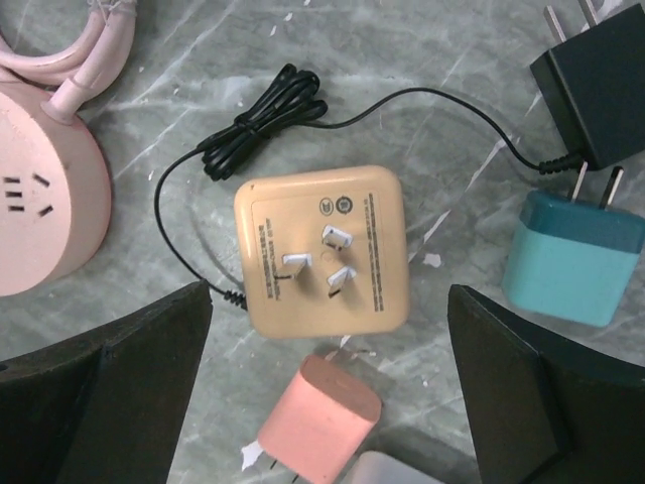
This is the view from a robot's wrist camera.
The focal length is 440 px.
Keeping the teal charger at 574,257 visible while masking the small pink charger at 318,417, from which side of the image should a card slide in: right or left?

left

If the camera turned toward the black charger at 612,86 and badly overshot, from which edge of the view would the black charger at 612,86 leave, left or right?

left

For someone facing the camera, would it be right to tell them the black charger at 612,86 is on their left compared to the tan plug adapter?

yes

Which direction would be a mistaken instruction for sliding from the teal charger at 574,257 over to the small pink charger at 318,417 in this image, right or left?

right

